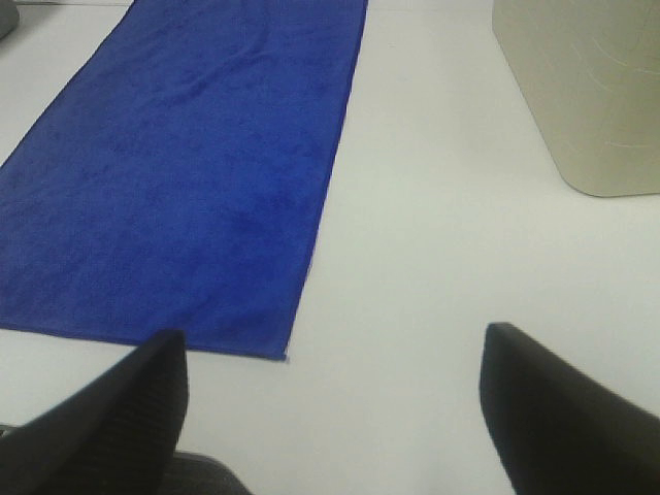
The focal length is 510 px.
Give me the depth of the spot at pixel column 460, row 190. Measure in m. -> 0.442
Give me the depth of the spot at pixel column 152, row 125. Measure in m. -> 0.506
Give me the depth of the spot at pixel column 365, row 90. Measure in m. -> 0.527
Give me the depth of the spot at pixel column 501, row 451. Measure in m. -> 0.111
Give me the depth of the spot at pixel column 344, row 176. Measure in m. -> 0.457
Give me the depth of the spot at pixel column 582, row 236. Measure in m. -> 0.408
